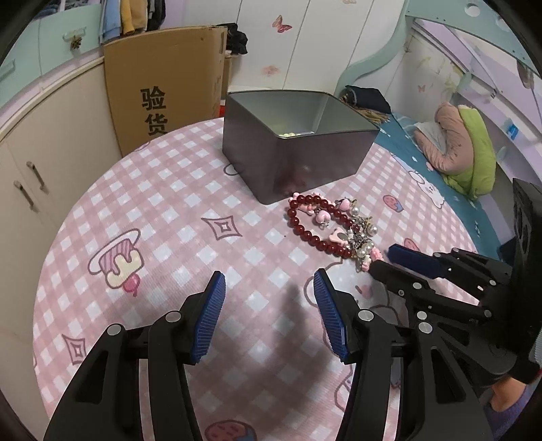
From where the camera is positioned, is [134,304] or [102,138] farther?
[102,138]

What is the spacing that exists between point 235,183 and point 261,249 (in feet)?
0.237

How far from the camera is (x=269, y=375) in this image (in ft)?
0.350

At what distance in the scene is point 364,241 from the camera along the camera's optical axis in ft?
0.580

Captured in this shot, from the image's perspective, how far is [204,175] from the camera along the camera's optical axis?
19.3cm

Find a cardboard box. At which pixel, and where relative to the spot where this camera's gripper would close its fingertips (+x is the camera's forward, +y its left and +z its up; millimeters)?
(166, 88), offset (448, 370, 536)

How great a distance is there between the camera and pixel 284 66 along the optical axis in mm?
1110

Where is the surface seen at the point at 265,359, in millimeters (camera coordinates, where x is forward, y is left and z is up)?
(112, 1, -84)

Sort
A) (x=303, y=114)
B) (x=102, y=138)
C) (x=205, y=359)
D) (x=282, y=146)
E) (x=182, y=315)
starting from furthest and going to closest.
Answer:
1. (x=102, y=138)
2. (x=303, y=114)
3. (x=282, y=146)
4. (x=205, y=359)
5. (x=182, y=315)

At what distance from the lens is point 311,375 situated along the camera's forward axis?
4.31 inches

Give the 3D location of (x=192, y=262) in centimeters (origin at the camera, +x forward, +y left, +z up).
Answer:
(14.2, 5.3, -2.6)

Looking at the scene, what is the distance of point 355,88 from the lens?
1093 mm

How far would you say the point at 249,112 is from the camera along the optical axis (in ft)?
0.479

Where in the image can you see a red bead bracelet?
(306, 223)

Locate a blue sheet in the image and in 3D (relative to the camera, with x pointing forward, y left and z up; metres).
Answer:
(437, 178), at (0.966, -1.063, 0.298)

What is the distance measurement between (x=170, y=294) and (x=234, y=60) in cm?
146.4

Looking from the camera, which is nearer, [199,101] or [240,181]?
[240,181]

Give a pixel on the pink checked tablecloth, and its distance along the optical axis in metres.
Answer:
(169, 217), 0.159 metres

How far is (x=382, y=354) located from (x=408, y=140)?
1.608 m

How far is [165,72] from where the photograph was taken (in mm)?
520

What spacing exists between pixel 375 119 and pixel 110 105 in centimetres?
149.3

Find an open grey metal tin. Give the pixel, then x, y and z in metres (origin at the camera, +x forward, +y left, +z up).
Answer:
[291, 159], at (0.152, -0.018, 0.050)
